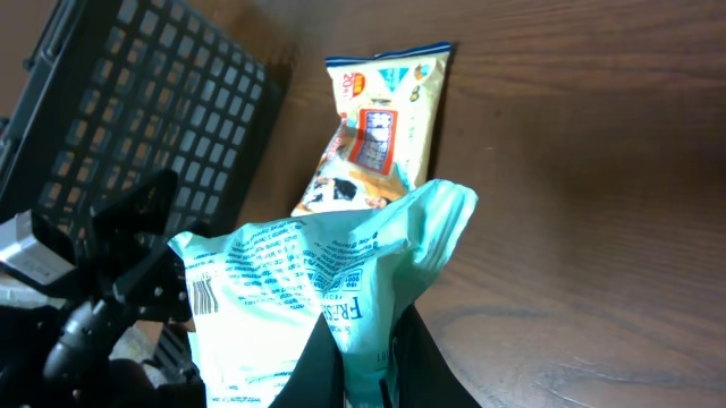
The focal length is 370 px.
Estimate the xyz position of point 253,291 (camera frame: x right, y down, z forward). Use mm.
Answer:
(-31, 26, 108)

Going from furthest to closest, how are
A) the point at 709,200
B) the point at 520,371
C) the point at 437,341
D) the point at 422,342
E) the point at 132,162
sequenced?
the point at 132,162, the point at 437,341, the point at 520,371, the point at 709,200, the point at 422,342

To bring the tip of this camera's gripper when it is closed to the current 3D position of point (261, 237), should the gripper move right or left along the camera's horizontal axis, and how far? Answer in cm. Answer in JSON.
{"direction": "left", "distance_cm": 2.9}

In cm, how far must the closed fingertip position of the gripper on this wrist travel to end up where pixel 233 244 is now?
4.9

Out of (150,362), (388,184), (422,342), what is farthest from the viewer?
(150,362)

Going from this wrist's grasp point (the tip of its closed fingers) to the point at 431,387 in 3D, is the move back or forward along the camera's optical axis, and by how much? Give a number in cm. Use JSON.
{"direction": "back", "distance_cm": 3.6}

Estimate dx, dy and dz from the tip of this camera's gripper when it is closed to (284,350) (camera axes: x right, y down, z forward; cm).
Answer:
(-2.2, 0.8, 1.1)

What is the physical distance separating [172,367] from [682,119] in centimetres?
62.8

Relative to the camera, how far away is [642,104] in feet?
0.87

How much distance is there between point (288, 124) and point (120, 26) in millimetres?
231

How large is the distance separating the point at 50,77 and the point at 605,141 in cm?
48.9

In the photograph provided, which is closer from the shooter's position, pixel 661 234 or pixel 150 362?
pixel 661 234

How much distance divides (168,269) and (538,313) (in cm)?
28.7

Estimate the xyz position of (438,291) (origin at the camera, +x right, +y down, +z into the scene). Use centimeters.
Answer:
(7.0, 8.0, 32.7)

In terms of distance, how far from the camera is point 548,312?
26.8 centimetres

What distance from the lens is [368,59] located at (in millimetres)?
397

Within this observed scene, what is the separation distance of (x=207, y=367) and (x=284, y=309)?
43 millimetres

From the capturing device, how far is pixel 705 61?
0.25 meters

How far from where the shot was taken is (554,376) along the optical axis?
0.836 feet

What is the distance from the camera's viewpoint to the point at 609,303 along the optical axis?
24.7 centimetres

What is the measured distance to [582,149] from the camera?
284 millimetres

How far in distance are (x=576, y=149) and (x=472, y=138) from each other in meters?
0.09

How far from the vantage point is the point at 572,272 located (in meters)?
0.27

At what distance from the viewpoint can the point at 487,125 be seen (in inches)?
13.45

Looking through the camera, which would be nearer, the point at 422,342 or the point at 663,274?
the point at 422,342

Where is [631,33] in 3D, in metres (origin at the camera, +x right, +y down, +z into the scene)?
(0.213, -0.132, 0.285)

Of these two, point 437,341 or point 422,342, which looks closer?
point 422,342
